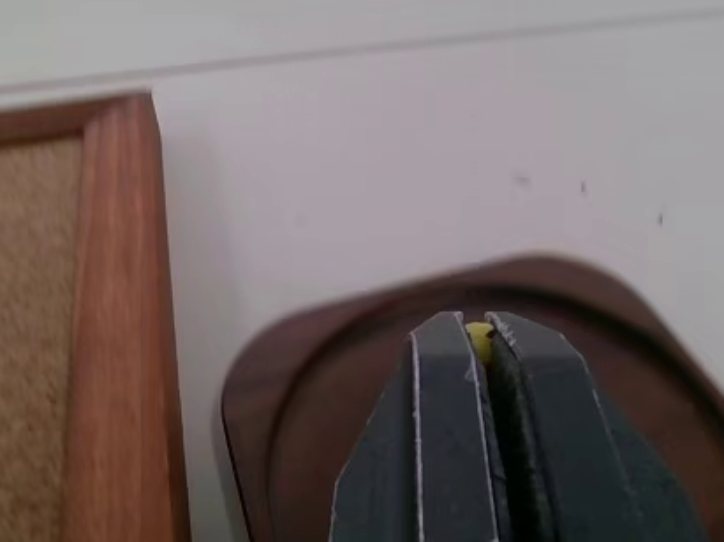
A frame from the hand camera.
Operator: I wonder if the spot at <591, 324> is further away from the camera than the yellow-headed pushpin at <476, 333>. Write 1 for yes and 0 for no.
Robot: 1
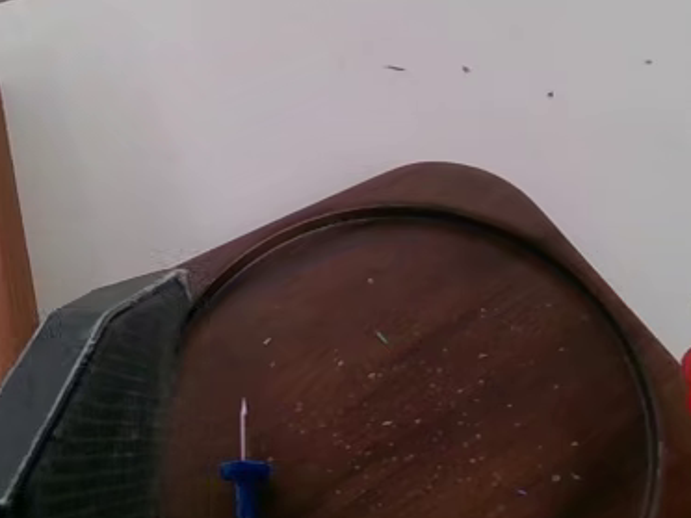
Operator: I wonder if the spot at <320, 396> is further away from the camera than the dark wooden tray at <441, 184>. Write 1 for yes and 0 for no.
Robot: 0
